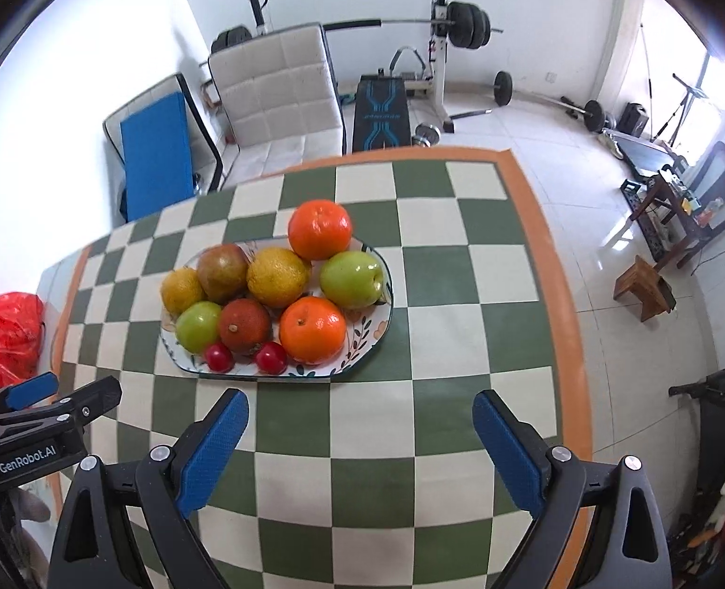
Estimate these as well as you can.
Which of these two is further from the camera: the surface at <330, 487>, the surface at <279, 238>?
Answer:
The surface at <279, 238>.
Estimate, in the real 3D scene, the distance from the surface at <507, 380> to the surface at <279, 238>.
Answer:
Around 29.3 cm.
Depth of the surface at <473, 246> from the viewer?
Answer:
Around 32.5 cm.
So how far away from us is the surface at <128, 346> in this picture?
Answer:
Around 31.8 cm.
